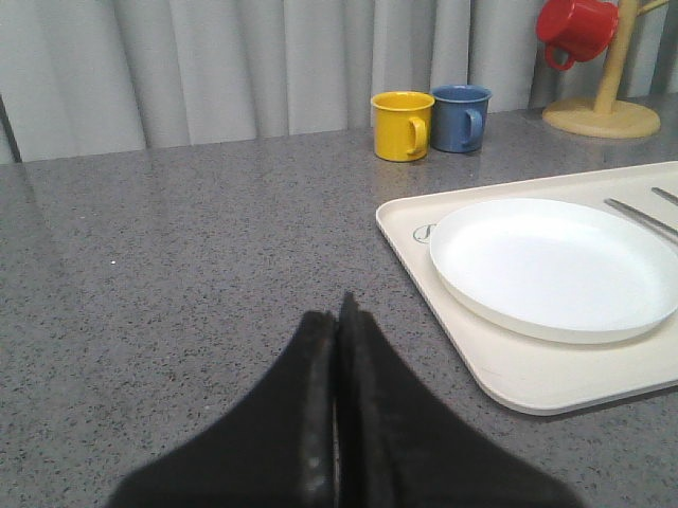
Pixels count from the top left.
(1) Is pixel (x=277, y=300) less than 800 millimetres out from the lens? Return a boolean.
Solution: true
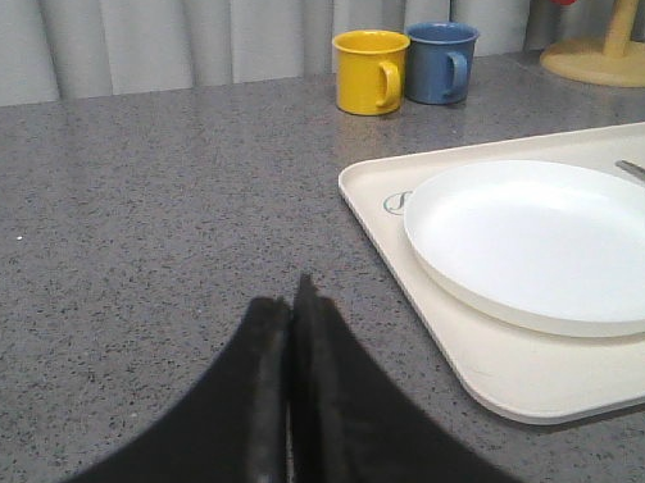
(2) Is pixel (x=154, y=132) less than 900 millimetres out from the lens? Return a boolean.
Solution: true
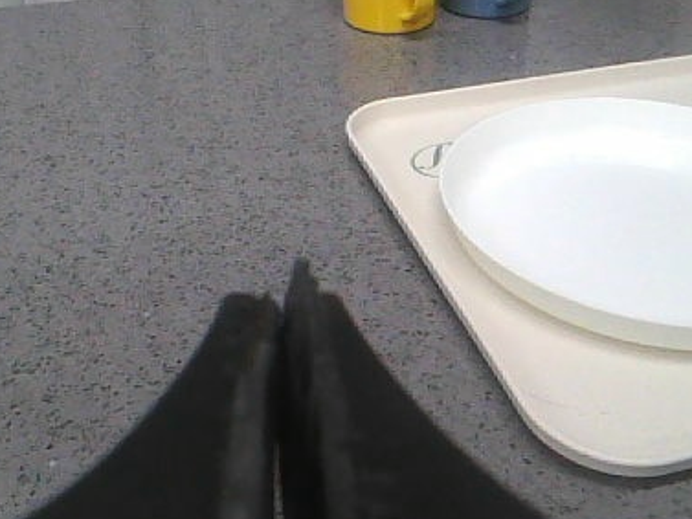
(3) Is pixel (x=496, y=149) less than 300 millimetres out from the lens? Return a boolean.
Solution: false
